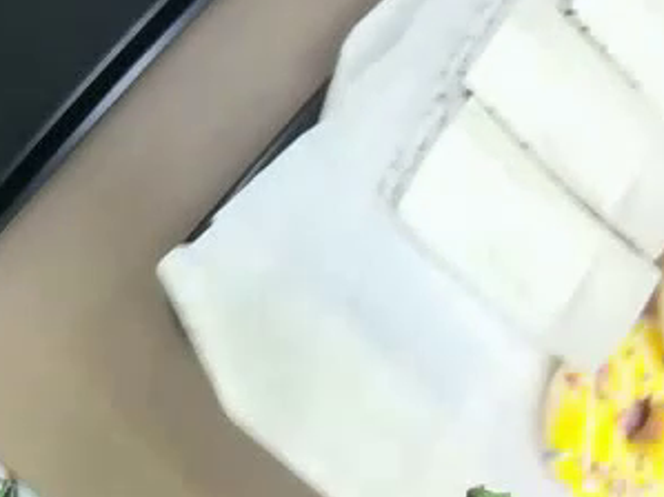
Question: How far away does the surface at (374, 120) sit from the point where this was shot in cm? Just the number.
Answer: 28.7

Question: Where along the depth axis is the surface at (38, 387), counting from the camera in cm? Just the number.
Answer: 32.4

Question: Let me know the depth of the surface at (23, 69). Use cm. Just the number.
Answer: 30.4

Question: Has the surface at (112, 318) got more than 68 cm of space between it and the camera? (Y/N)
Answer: N

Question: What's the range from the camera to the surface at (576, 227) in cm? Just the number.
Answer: 30.0

